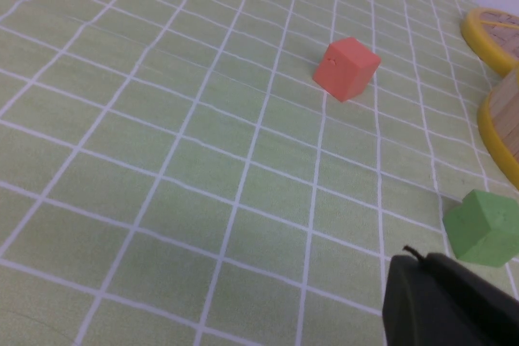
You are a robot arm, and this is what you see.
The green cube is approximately 5.4 cm in width.
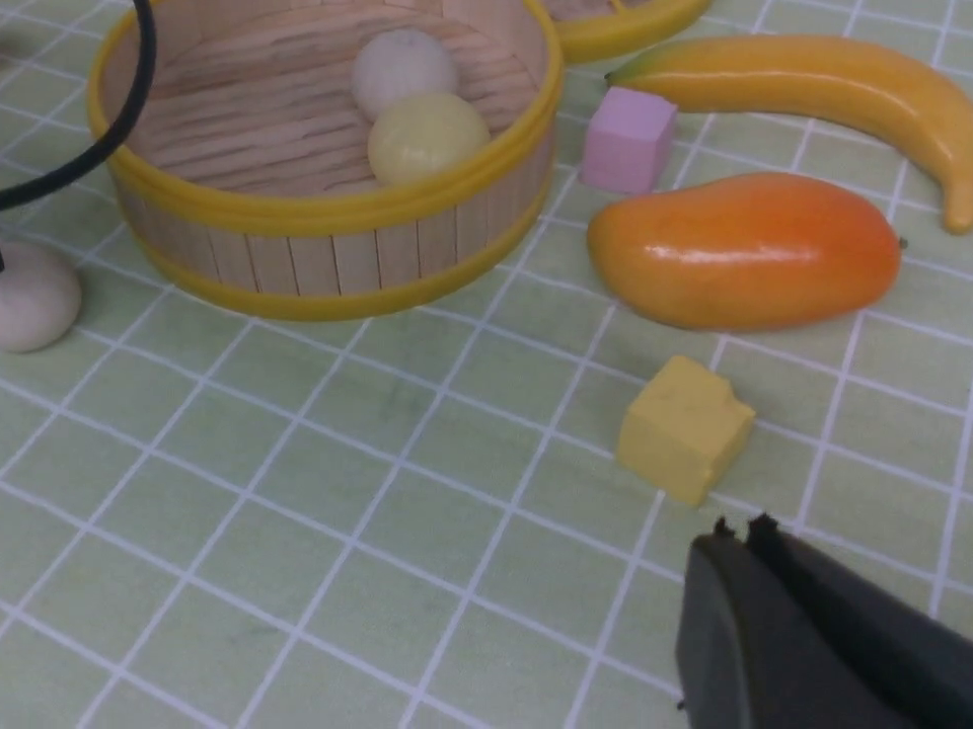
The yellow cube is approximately 4.1 cm in width.
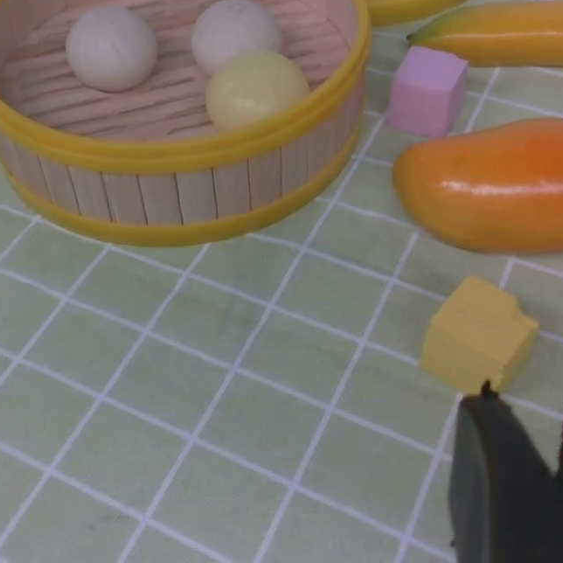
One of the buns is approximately 5.3 cm in width.
